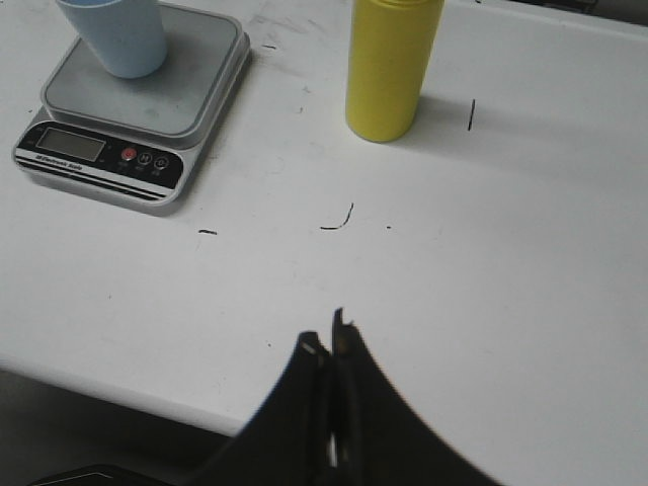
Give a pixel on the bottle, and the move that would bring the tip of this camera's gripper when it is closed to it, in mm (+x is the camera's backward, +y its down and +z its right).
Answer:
[388, 65], offset (-246, -152, 46)

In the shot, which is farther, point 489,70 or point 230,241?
point 489,70

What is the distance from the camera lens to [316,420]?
77mm

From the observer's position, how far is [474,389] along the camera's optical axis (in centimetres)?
35.0

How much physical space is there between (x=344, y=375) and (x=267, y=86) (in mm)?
424

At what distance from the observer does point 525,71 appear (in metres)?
0.49

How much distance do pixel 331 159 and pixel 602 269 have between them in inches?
9.27

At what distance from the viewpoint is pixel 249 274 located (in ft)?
1.27

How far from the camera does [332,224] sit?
0.41 meters

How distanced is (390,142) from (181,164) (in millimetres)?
183

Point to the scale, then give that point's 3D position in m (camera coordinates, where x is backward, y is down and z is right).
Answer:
(136, 100), at (-0.420, -0.109, -0.155)

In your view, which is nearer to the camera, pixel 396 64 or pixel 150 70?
pixel 396 64

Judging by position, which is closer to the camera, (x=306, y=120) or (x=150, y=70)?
(x=150, y=70)

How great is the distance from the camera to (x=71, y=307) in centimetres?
37.4

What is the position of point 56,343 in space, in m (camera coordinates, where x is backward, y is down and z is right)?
(-0.361, 0.081, -0.190)

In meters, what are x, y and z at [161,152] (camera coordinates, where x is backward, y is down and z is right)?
(-0.414, -0.065, -0.132)

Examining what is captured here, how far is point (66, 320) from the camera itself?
0.37 meters

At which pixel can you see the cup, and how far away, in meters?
(115,36), 0.377 meters

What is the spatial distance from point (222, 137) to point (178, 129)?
4.9 cm

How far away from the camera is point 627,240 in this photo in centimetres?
40.6
